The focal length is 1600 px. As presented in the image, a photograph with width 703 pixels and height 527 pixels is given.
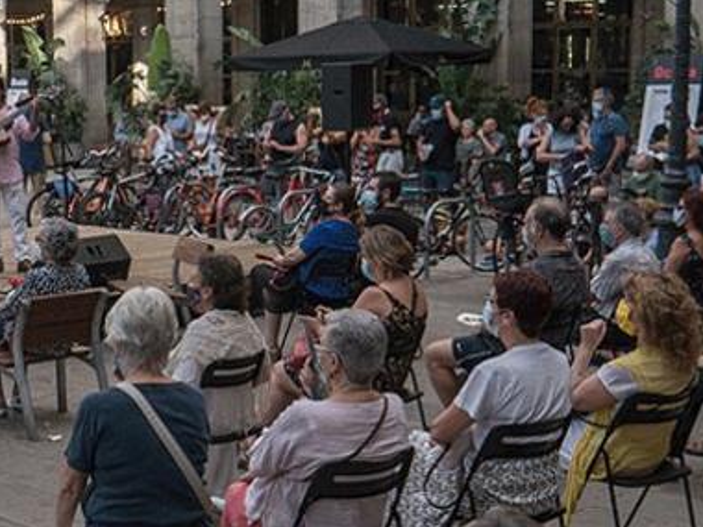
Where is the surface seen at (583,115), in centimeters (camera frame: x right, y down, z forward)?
(286, -182, 2053)

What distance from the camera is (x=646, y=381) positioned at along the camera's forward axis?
6137 millimetres

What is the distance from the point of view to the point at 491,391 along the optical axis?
5.64 metres

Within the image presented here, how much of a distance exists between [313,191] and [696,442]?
335 inches

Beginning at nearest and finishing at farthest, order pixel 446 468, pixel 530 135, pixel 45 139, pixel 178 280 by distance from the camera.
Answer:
pixel 446 468
pixel 178 280
pixel 530 135
pixel 45 139

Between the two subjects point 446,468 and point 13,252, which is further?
point 13,252

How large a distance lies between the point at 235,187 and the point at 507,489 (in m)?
11.8

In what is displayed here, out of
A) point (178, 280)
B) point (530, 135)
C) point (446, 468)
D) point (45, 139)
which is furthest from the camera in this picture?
point (45, 139)

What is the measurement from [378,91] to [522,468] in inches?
669

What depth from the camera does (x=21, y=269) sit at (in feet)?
39.6

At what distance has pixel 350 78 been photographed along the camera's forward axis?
46.6 ft

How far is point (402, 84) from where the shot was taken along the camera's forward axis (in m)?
23.3

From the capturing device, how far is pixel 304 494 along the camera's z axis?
197 inches

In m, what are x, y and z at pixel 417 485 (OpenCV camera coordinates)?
(0.23, 0.79, 5.72)

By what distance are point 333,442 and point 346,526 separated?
0.89 ft

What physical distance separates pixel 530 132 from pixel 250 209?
3.68 meters

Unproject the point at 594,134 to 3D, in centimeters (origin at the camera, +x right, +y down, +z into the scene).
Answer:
(256, -136, 1755)

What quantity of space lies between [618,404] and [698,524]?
1.41 metres

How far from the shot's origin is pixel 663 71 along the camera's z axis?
1855cm

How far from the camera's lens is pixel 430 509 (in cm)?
570

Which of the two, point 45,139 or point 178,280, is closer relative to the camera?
point 178,280

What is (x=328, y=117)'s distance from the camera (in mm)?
14346

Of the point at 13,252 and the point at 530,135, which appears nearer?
the point at 13,252
